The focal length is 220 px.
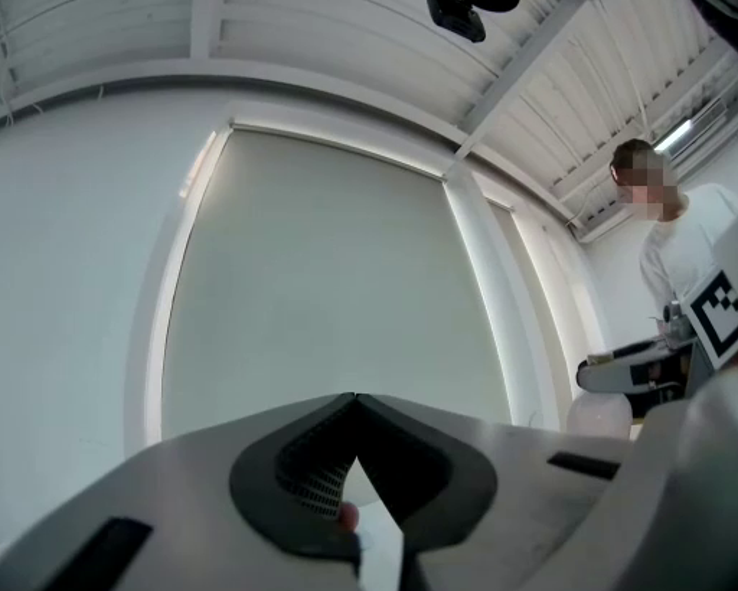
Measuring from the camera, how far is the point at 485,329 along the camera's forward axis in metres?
1.14

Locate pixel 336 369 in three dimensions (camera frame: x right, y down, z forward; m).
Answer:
(-0.113, 0.264, 0.743)

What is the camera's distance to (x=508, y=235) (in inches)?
67.33

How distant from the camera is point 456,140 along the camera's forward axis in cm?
137.4

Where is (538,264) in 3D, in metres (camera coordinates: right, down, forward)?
(1.584, -0.277, 1.750)

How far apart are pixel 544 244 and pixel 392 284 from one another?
5.737 ft

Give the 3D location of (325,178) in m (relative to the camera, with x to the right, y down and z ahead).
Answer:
(-0.232, -0.633, 1.062)

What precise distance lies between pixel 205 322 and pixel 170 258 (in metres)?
0.26

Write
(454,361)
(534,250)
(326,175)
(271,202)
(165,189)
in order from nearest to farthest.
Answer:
(165,189)
(271,202)
(454,361)
(326,175)
(534,250)

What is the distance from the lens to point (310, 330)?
757 mm

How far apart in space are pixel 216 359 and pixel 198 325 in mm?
134

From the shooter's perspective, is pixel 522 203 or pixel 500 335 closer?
pixel 500 335

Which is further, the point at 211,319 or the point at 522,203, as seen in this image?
the point at 522,203

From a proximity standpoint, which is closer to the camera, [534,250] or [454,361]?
[454,361]

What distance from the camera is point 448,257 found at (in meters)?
1.22

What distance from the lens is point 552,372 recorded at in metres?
1.34

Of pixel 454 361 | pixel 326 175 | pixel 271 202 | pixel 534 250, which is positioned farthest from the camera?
pixel 534 250

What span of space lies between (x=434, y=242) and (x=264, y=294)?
37.32 inches

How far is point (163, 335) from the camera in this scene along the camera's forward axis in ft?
1.74

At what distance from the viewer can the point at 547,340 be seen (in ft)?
4.67

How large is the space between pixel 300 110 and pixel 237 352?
4.245 feet

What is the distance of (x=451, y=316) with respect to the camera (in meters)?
1.06

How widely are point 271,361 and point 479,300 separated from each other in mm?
1119
